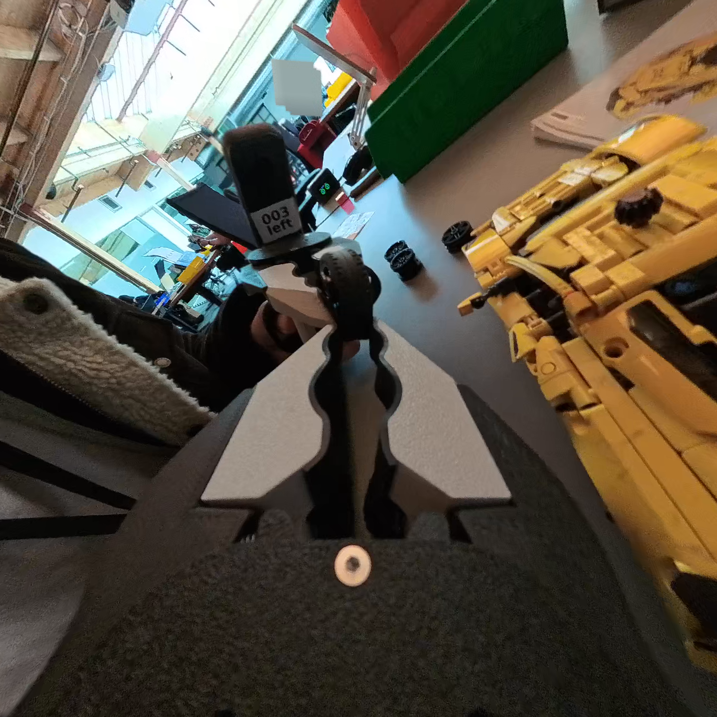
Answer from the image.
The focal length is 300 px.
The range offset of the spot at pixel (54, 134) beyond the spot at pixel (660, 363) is 366.1 cm.
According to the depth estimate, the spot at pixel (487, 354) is 21.5 cm from the camera.
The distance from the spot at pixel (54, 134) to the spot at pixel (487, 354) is 595.6 cm.
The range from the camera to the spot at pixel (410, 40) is 79.3 cm.
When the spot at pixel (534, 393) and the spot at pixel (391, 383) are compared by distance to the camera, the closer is the spot at pixel (391, 383).
